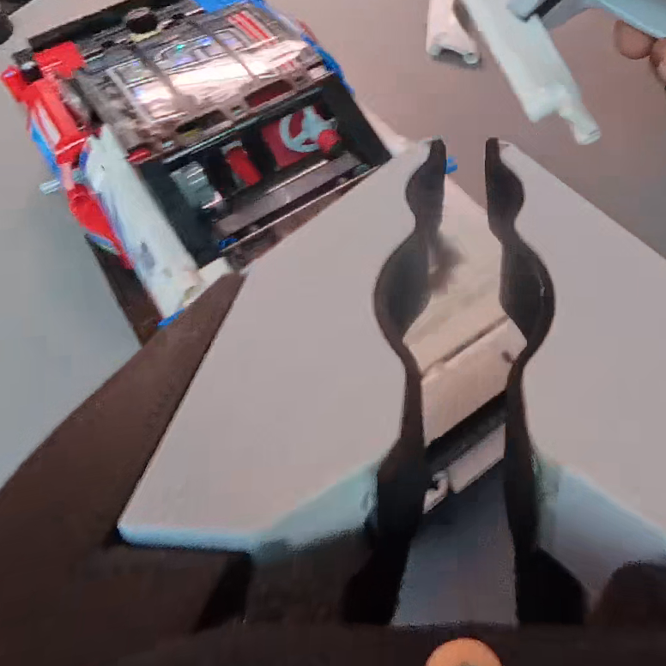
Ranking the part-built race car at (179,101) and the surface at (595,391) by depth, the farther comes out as the part-built race car at (179,101).
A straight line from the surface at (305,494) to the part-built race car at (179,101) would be 7.5 inches long.
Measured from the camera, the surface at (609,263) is 3.6 inches away.
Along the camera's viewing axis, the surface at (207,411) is 3.3 inches out.
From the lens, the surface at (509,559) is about 7.7 inches away.
